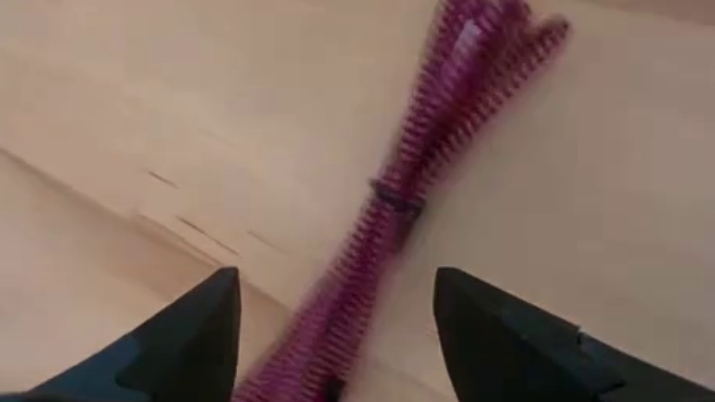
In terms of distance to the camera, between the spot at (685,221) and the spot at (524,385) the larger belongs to the spot at (685,221).
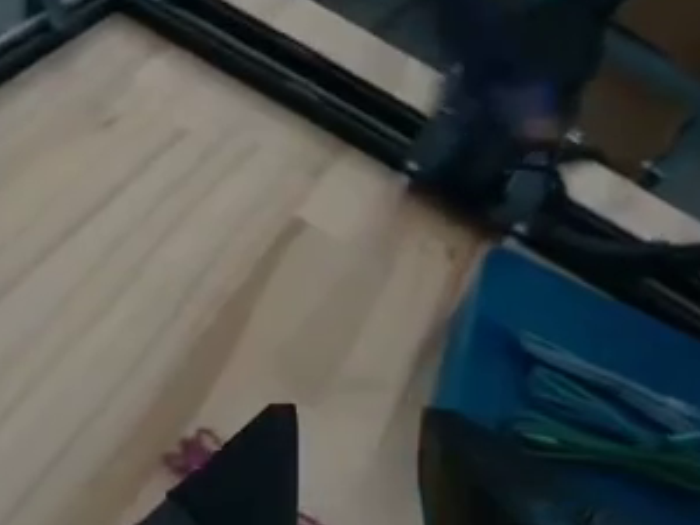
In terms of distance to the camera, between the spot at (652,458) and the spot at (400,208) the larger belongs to the spot at (400,208).
